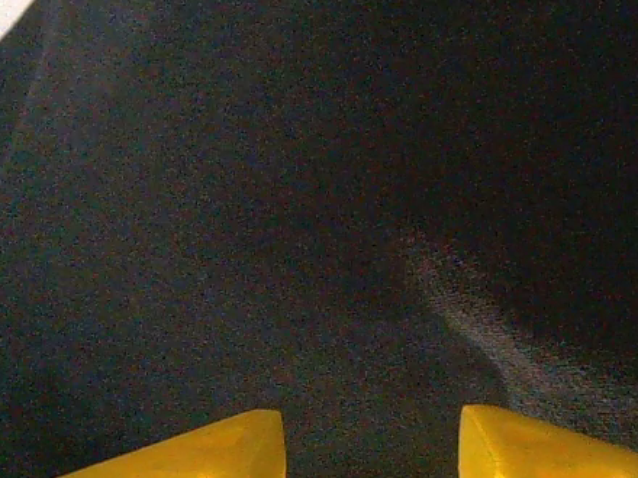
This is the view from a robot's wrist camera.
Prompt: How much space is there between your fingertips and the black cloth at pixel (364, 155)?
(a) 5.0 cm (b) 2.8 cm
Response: a

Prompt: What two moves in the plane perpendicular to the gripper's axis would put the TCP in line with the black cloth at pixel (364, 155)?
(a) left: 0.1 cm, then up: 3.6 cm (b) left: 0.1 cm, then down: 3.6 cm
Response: a

